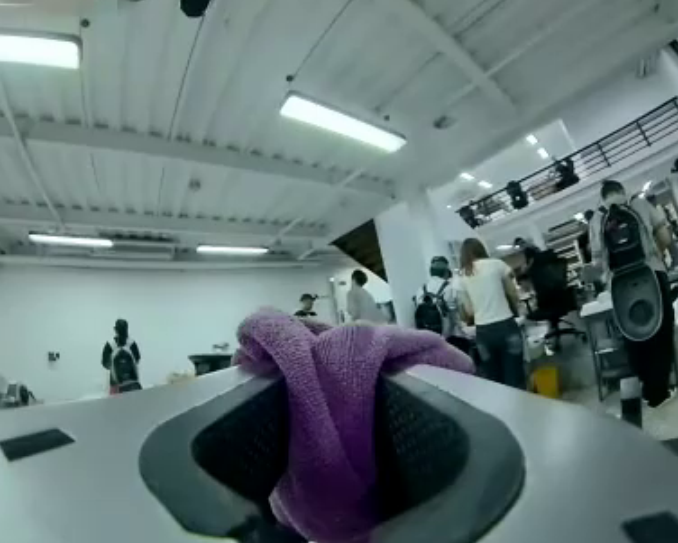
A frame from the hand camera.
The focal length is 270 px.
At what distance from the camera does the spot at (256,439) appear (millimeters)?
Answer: The spot at (256,439) appears at a camera distance of 84 millimeters.
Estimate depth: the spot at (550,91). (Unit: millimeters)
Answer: The estimated depth of the spot at (550,91) from the camera is 1859 millimeters.
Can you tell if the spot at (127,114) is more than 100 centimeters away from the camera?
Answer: yes
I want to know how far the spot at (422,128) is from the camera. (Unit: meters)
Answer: The distance from the camera to the spot at (422,128) is 2.469 meters.
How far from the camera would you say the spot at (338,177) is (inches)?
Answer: In camera coordinates, the spot at (338,177) has a depth of 119.8 inches.
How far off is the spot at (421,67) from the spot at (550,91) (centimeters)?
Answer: The real-world distance between the spot at (550,91) and the spot at (421,67) is approximately 141.8 centimeters.
